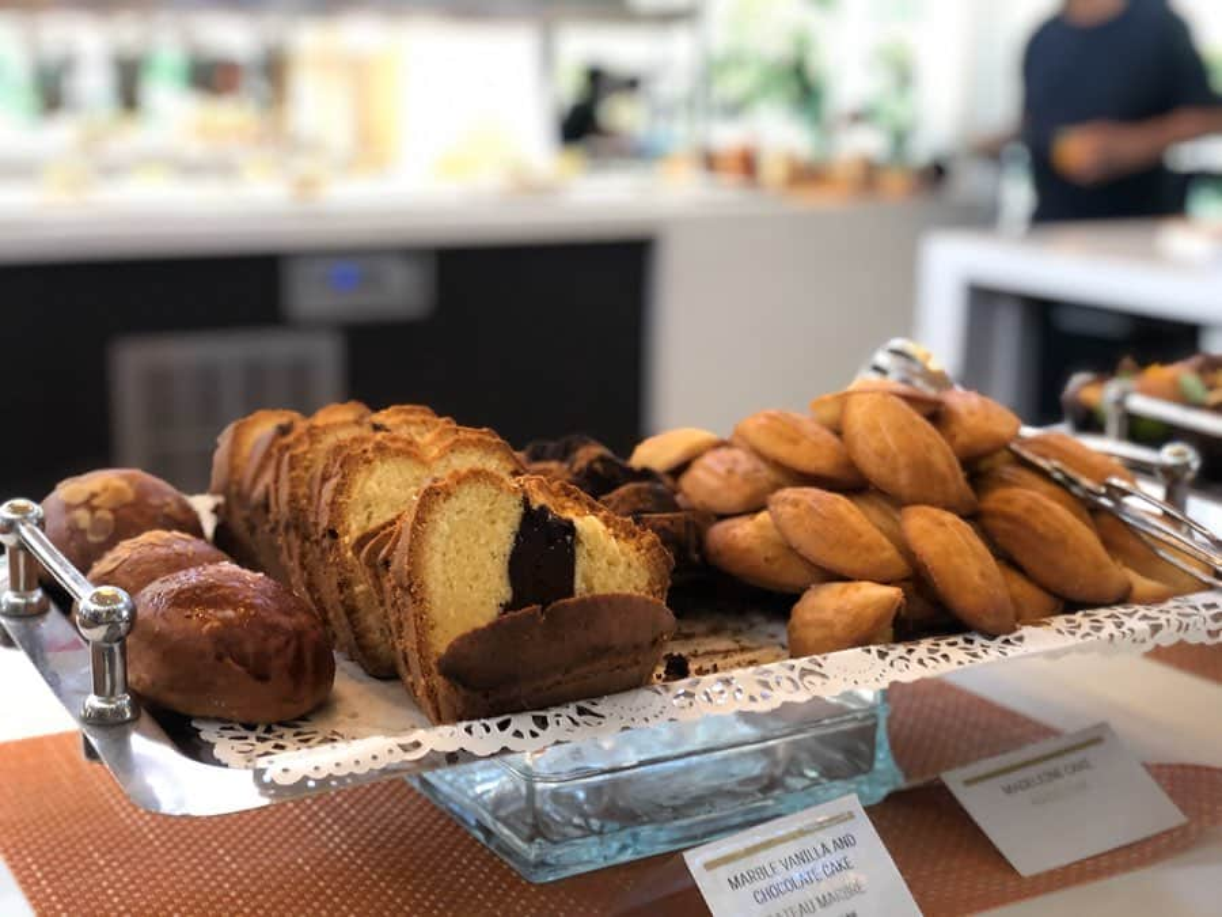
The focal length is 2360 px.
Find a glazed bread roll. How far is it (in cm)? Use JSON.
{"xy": [228, 645], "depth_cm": 93.3}
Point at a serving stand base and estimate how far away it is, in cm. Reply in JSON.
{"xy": [667, 784], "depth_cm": 103.1}
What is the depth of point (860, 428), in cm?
109.5
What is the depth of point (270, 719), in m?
0.93
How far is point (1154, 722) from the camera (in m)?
1.20
